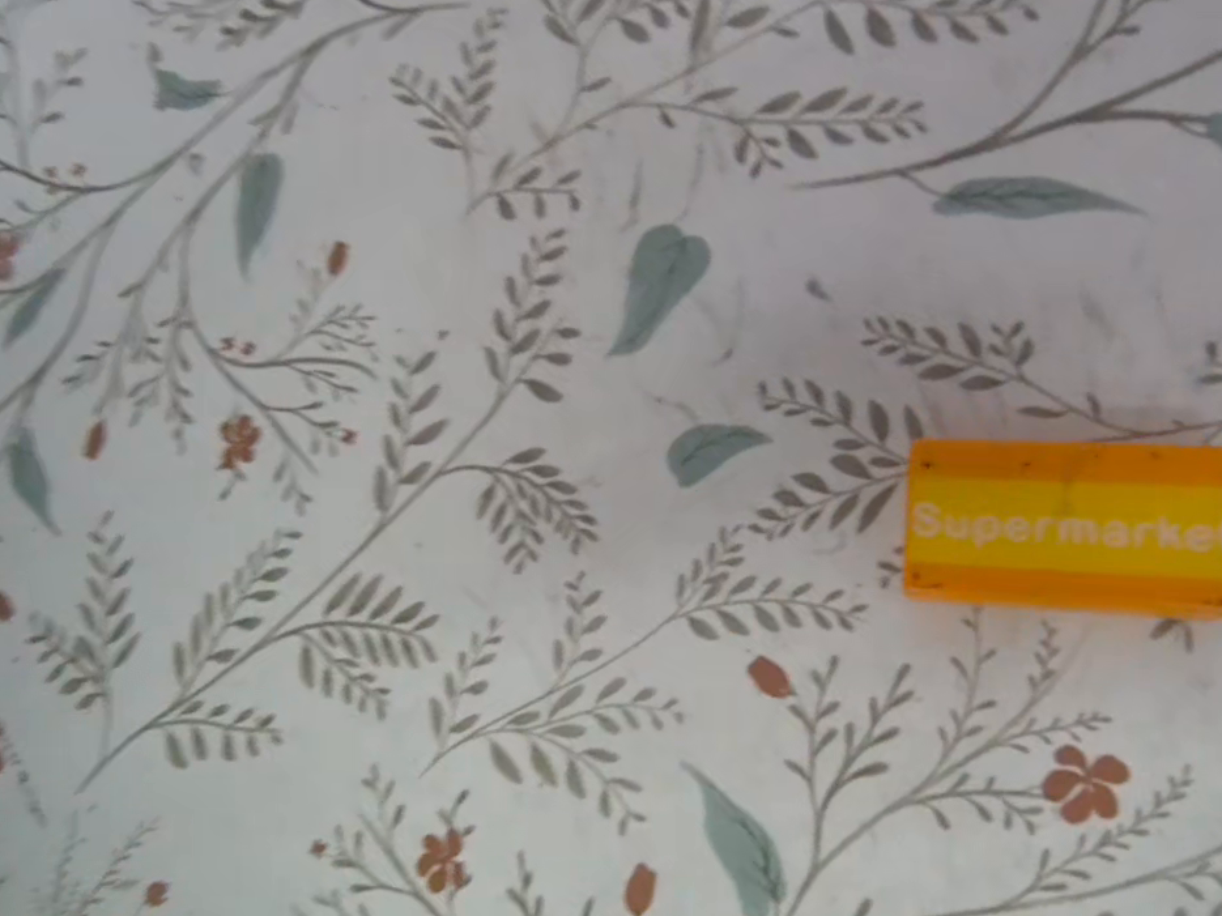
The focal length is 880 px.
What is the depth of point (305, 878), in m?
0.207
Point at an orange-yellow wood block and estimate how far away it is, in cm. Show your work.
Location: (1107, 528)
Edges: (1072, 608), (1077, 445)
Size in pixels = √((1077 − 1072)² + (608 − 445)²) = 163 px
Physical size ≈ 2.8 cm
Depth = focal length × physical size / size in pixels = 880 × 2.8 / 163 = 15.1 cm
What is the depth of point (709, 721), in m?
0.187
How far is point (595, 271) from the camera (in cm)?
20.7
